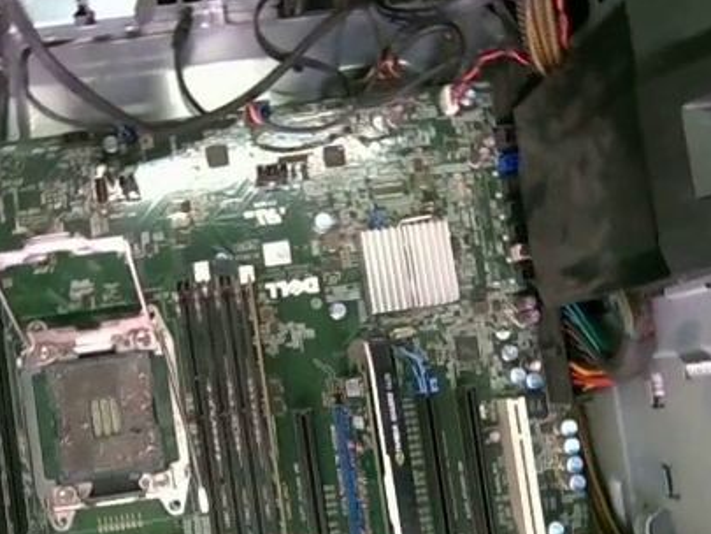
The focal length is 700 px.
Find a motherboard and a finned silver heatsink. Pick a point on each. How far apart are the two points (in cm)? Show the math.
Motherboard: pixel (232, 336), depth ≈ 34.1 cm
Finned silver heatsink: pixel (408, 257), depth ≈ 34.2 cm
Gap in the image plane ≈ 9.4 cm
Depth gap = 34.2 − 34.1 = 0.1 cm
Distance = √(gap in the image plane² + depth gap²) = √(9.4² + 0.1²) = 9.4 cm
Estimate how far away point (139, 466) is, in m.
0.339
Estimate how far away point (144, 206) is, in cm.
34.8
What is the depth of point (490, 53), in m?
0.319
